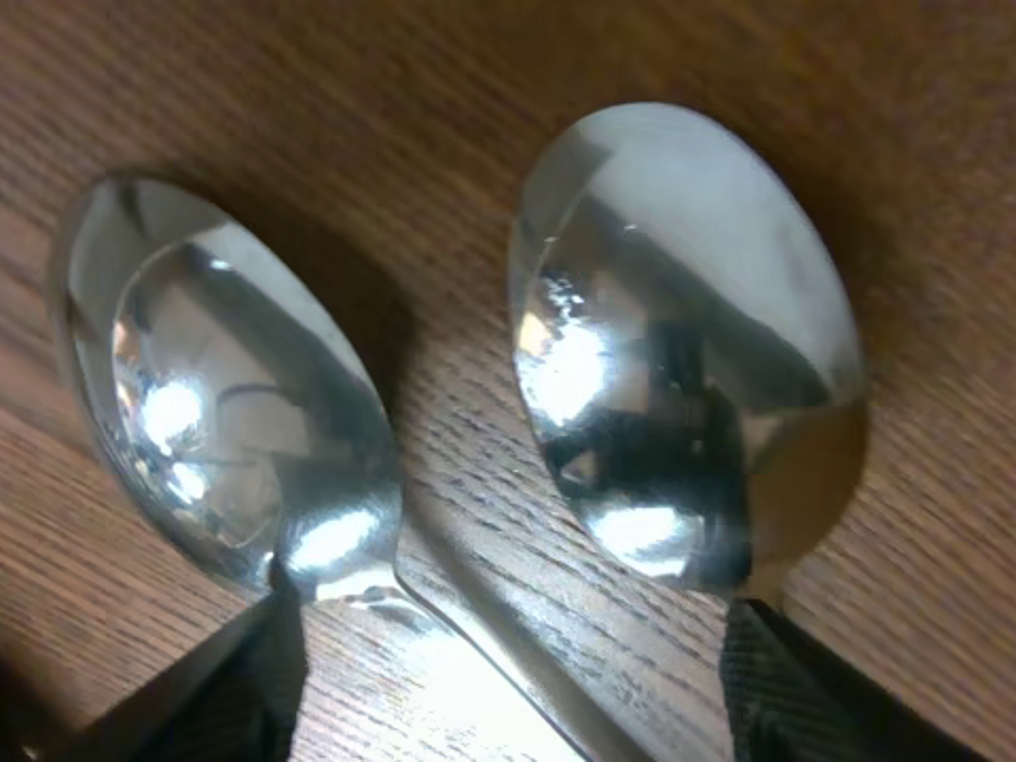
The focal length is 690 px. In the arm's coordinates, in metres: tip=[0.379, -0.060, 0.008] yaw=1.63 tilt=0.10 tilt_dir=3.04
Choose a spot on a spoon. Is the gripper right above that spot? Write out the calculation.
Spoon: at (212, 371)
Where the gripper would land: (503, 556)
Gap right in the image ~ -0.039 m
Gap up in the image ~ 0.034 m
Image right, in the arm's axes = (cos(yaw), sin(yaw)) = (cos(1.63), sin(1.63)) = (-0.059, 0.998)
Image up, in the arm's axes = (-sin(yaw), cos(yaw)) = (-0.998, -0.059)
Move = gap right * image right + gap up * image up = -0.039 * (-0.059, 0.998) + 0.034 * (-0.998, -0.059) = (-0.032, -0.041) m
New position = tip + move = (0.379, -0.060) + (-0.032, -0.041) = (0.347, -0.101) m
Distance to move = sqrt((-0.032)**2 + (-0.041)**2) = 0.052 m
Lined up (within 0.02 m)? 0.052 >= 0.02, so no
